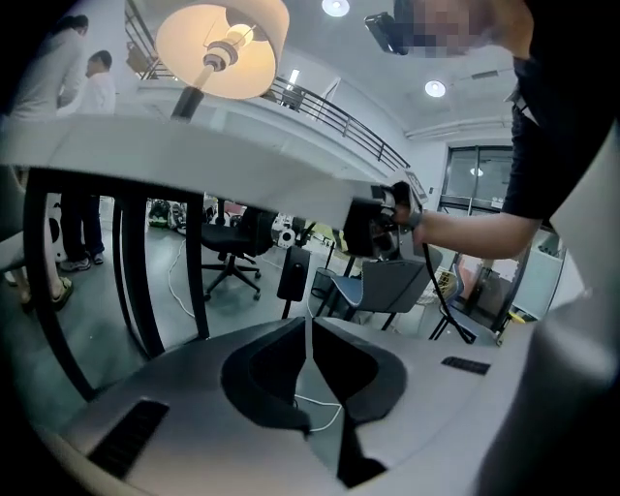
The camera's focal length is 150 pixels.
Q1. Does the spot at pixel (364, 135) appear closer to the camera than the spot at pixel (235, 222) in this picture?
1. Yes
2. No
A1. 2

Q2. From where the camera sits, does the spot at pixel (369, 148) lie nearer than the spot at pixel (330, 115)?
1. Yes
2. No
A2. 2

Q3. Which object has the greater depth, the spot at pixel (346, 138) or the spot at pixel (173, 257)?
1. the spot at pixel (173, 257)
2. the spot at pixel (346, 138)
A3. 2

